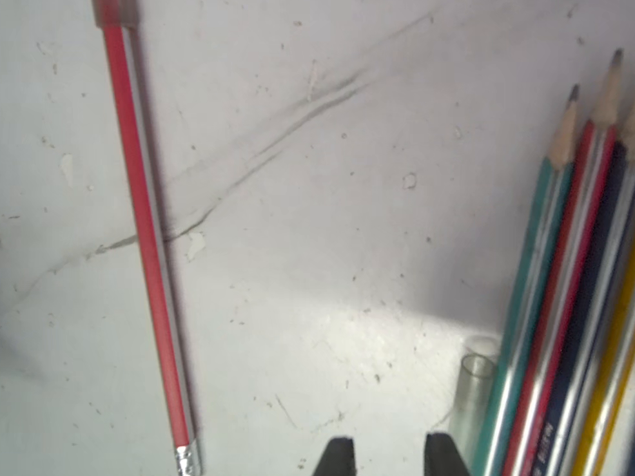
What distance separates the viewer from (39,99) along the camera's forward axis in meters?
0.166

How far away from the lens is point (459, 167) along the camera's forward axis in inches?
4.30

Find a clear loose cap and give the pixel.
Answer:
[473, 398]

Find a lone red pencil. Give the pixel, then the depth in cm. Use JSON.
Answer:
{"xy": [150, 236], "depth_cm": 15.8}

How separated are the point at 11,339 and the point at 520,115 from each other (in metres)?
0.220

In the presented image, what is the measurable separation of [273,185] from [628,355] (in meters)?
0.106

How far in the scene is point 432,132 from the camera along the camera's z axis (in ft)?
0.360

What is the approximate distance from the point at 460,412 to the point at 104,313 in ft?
0.443

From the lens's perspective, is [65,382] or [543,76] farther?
[65,382]

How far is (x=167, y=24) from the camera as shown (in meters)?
0.136

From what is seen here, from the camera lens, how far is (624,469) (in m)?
0.111

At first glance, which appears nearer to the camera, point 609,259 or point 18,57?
point 609,259

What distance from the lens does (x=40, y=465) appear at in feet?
0.742

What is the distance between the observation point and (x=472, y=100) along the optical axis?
103mm

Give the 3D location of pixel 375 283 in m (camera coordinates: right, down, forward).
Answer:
(0.018, 0.012, 0.129)

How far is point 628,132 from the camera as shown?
88 millimetres

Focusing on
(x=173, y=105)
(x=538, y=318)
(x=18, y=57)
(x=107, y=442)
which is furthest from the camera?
(x=107, y=442)

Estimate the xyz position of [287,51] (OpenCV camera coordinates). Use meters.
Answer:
(-0.007, -0.049, 0.122)
